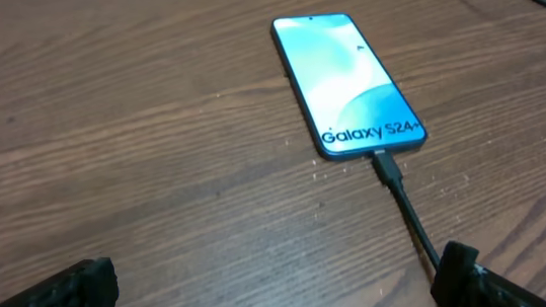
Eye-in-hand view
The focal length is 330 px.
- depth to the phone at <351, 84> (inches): 9.8
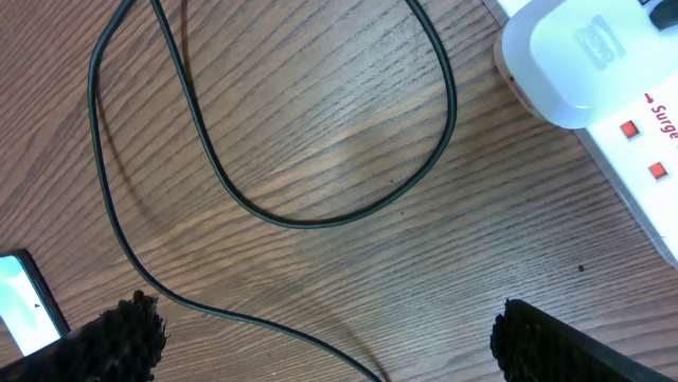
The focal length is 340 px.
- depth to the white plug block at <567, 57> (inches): 4.6
